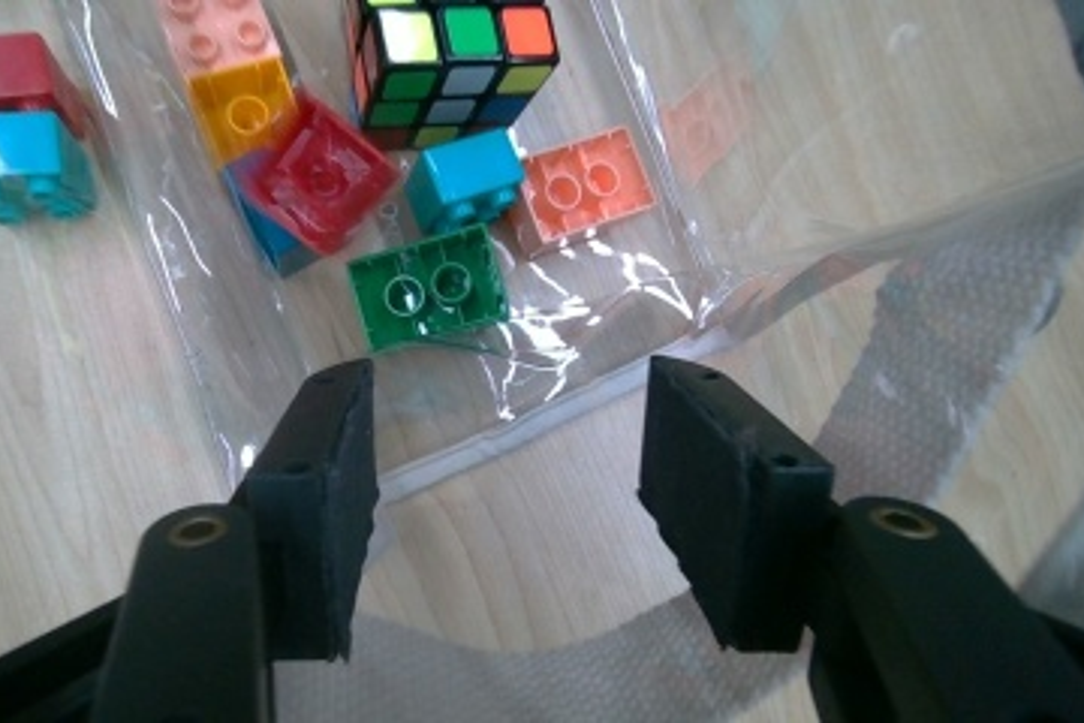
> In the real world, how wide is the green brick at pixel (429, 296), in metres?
Around 0.032 m.
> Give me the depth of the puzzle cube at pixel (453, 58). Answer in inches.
Around 7.3 in.
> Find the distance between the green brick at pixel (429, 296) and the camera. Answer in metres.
Around 0.216 m.
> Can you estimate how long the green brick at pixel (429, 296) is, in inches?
Around 1.8 in.
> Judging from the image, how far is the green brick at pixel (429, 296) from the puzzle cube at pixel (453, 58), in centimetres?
Around 7.2 cm.
